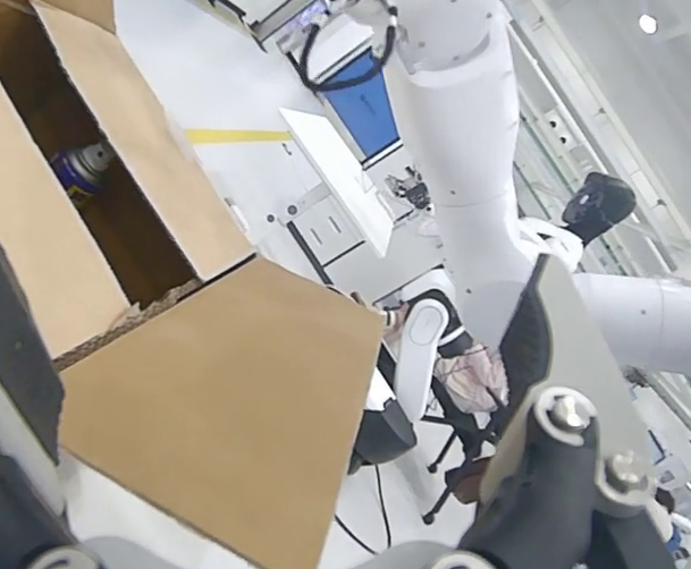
Distance from pixel x=641, y=495 to pixel x=337, y=367 in millimeters? Answer in JSON. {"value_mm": 237}
I want to know how far pixel x=120, y=452 is from the camera. Answer in millimeters. Answer in JSON. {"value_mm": 181}
what depth is pixel x=337, y=367 at
Answer in millimeters. Answer in JSON. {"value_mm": 316}
Could you tell me how far apart pixel x=576, y=297 and pixel x=338, y=158 really are in millimeters? Answer in JSON. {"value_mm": 2108}
Now determine: pixel x=338, y=158 or pixel x=91, y=306, which is farther from the camera? Answer in JSON. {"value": "pixel x=338, y=158"}
